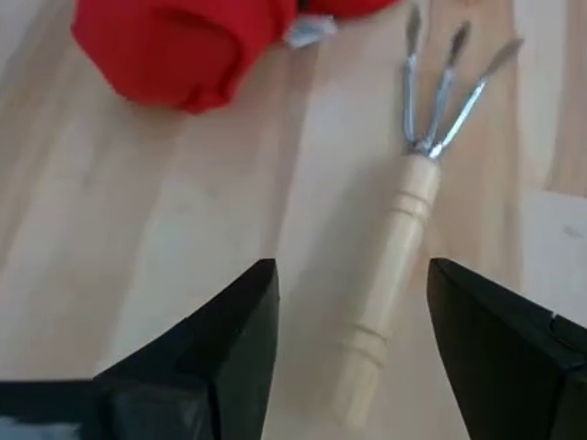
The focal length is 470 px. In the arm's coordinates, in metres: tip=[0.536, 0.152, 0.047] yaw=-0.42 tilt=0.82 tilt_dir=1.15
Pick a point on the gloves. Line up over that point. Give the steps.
Gloves: at (200, 15)
Spot straight below the gripper: (353, 321)
Offset right in the picture ≈ -0.047 m
Offset up in the picture ≈ 0.082 m
Picture right, in the arm's axes = (cos(yaw), sin(yaw)) = (cos(-0.42), sin(-0.42)) = (0.913, -0.408)
Picture up, in the arm's axes = (-sin(yaw), cos(yaw)) = (0.408, 0.913)
Move = offset right · picture right + offset up · picture up = -0.047 · (0.913, -0.408) + 0.082 · (0.408, 0.913) = (-0.009, 0.094) m
Target = tip + move = (0.536, 0.152) + (-0.009, 0.094) = (0.527, 0.246) m
Distance to move = √((-0.009)² + 0.094²) = 0.094 m
Lined up already (within 0.02 m)? 0.094 ≥ 0.02, so no
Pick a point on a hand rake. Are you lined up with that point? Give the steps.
Hand rake: at (414, 200)
Spot straight below the gripper: (353, 321)
Offset right in the picture ≈ 0.022 m
Offset up in the picture ≈ 0.041 m
Picture right, in the arm's axes = (cos(yaw), sin(yaw)) = (cos(-0.42), sin(-0.42)) = (0.913, -0.408)
Picture up, in the arm's axes = (-sin(yaw), cos(yaw)) = (0.408, 0.913)
Move = offset right · picture right + offset up · picture up = 0.022 · (0.913, -0.408) + 0.041 · (0.408, 0.913) = (0.037, 0.028) m
Target = tip + move = (0.536, 0.152) + (0.037, 0.028) = (0.573, 0.180) m
Distance to move = √(0.037² + 0.028²) = 0.046 m
Lined up (within 0.02 m)? 0.046 ≥ 0.02, so no
